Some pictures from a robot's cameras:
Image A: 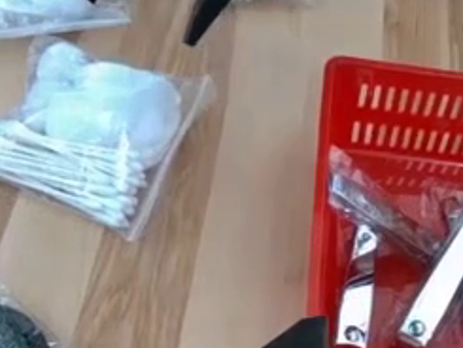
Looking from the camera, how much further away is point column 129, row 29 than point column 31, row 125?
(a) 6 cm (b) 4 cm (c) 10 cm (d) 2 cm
(a)
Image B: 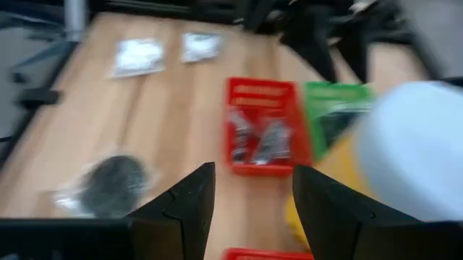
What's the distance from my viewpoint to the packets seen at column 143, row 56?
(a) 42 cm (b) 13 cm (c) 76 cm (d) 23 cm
(a)
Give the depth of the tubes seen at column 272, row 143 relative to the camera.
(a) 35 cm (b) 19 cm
(a)
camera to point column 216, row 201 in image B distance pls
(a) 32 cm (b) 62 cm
(a)
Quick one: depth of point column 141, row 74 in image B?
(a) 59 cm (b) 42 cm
(b)
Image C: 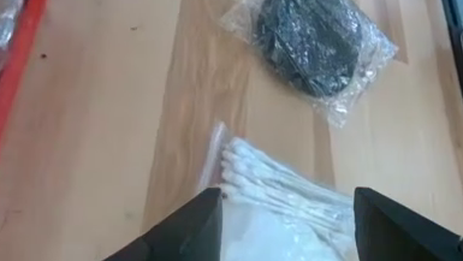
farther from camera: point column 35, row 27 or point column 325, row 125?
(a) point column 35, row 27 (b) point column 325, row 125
(b)
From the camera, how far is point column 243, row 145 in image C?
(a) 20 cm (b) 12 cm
(a)
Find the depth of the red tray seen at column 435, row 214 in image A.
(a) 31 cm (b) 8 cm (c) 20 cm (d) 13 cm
(a)
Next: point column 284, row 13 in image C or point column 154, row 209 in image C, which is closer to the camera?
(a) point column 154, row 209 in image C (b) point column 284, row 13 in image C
(a)
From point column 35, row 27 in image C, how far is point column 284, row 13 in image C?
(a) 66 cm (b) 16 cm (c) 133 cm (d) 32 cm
(b)
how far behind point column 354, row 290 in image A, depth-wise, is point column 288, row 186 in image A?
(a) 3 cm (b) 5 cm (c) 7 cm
(b)
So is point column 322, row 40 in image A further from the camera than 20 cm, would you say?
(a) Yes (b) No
(a)
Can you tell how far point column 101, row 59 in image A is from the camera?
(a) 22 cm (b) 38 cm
(b)
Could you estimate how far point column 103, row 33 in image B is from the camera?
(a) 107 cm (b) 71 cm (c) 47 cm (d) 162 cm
(c)
